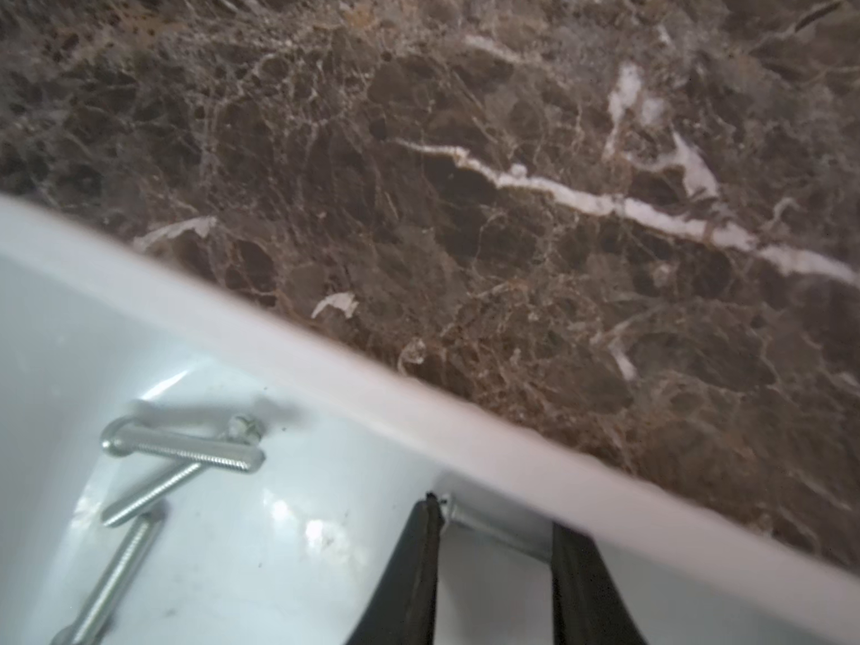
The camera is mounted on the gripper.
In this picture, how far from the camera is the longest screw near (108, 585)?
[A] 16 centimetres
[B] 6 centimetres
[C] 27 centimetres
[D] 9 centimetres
D
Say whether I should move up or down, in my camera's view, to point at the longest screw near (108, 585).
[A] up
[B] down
B
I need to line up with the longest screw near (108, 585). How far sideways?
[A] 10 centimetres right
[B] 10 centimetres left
B
